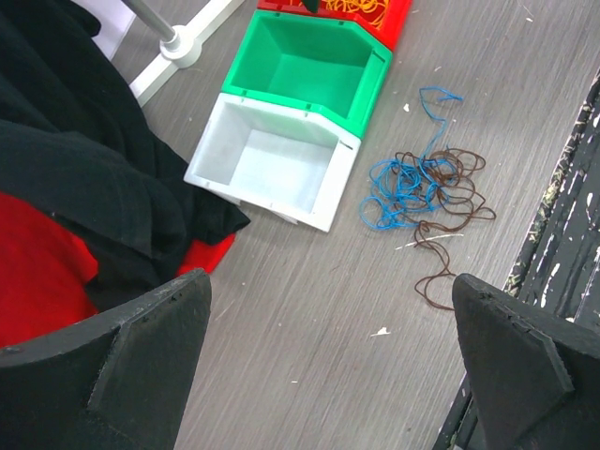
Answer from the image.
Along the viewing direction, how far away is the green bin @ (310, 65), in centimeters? 56.6 centimeters
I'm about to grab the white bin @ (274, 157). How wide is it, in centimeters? 11.9 centimeters
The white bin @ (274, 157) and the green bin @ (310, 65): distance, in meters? 0.141 meters
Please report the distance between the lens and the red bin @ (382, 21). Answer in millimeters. 494 millimeters
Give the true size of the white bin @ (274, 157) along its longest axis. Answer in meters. 0.185 meters
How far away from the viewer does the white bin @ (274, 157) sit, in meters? 0.552 meters
